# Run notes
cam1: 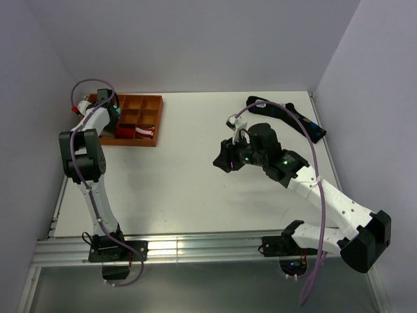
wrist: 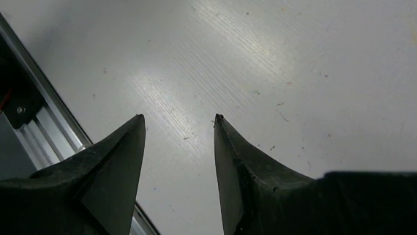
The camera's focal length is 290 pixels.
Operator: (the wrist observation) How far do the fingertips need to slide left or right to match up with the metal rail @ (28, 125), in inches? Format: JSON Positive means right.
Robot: {"right_in": -10.1}
